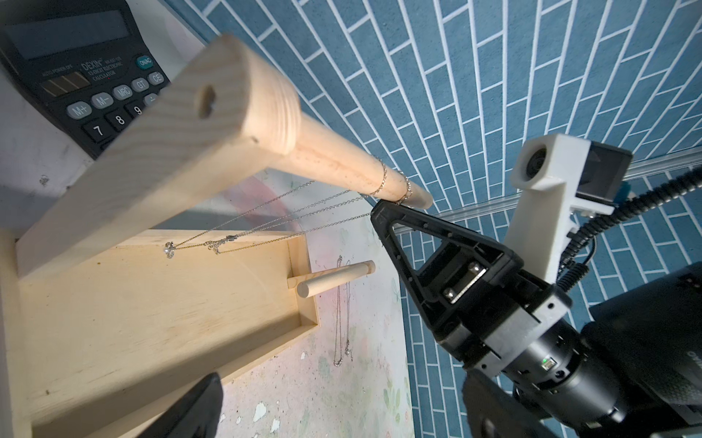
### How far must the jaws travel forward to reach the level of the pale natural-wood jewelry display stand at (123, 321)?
Estimated 9.8 cm.

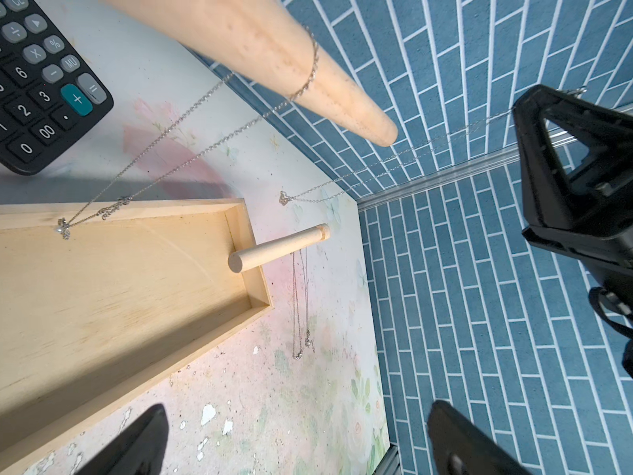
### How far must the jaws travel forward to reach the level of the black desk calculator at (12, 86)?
Estimated 16.9 cm.

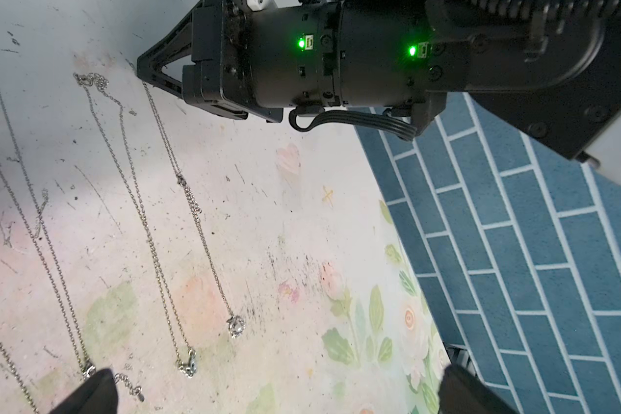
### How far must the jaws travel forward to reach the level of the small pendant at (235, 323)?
Estimated 12.5 cm.

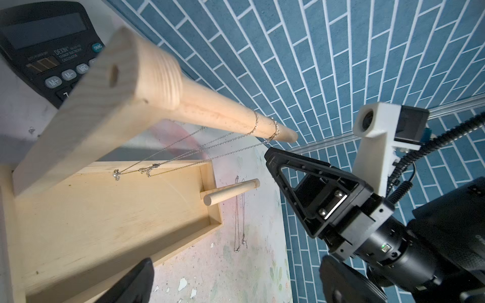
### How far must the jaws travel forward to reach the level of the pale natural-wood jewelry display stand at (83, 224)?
Estimated 9.8 cm.

